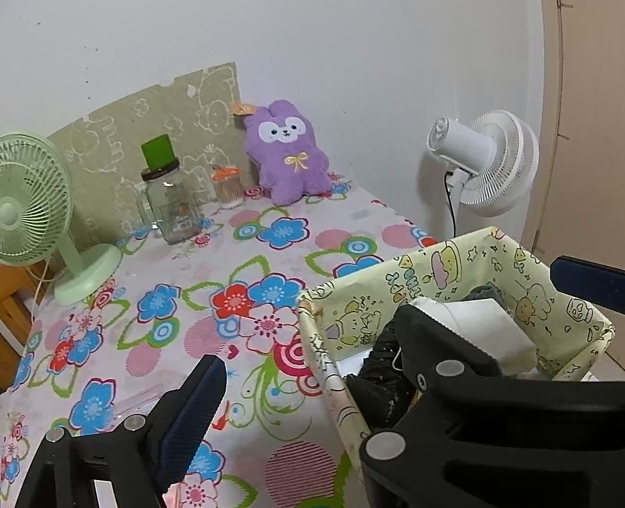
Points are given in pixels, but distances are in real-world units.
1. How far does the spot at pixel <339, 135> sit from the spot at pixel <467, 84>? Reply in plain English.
Going straight from the spot at pixel <467, 84> to the spot at pixel <339, 135> covers 44.5 centimeters.
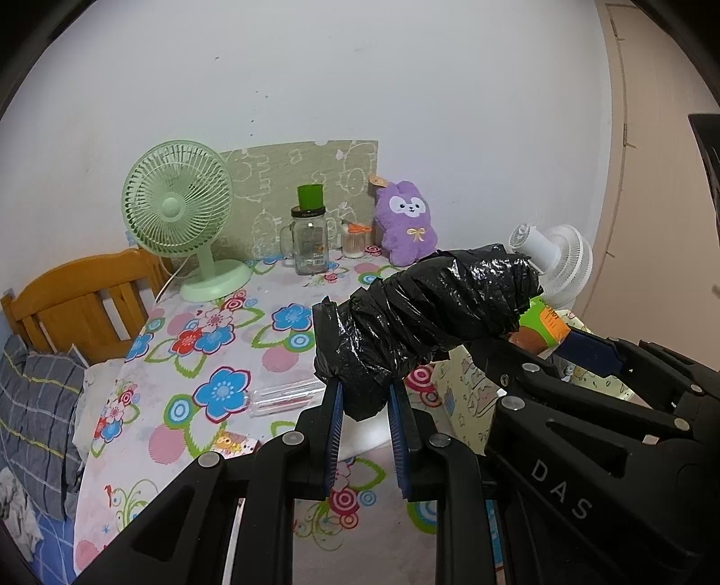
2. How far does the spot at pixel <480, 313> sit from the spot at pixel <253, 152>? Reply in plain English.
Going straight from the spot at pixel <253, 152> to the spot at pixel <480, 313> covers 63.9 centimeters.
